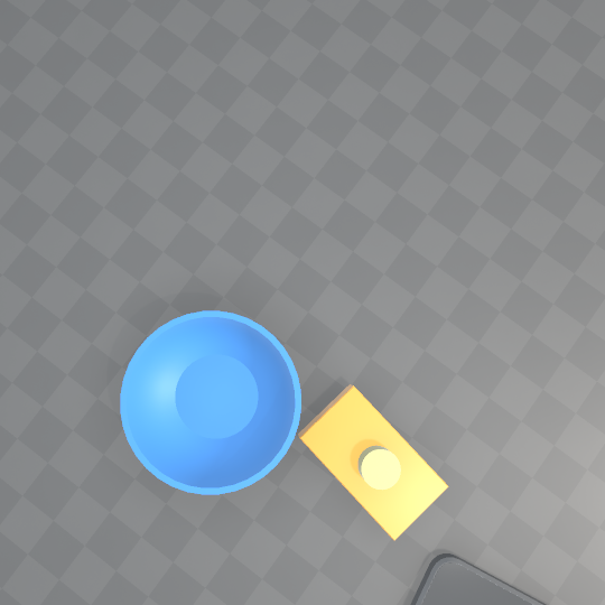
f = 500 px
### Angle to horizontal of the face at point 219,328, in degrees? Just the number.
61

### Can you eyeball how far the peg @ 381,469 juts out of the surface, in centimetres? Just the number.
1.0

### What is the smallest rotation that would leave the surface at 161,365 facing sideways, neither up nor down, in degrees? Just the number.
37

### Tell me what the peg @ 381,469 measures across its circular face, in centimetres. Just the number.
1.9

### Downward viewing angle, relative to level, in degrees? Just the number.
83

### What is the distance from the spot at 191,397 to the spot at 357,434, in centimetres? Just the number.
8.9

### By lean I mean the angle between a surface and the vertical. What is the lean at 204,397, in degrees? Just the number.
90

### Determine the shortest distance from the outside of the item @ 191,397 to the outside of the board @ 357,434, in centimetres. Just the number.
1.1

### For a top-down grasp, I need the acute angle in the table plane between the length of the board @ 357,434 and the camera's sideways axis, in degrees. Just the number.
46

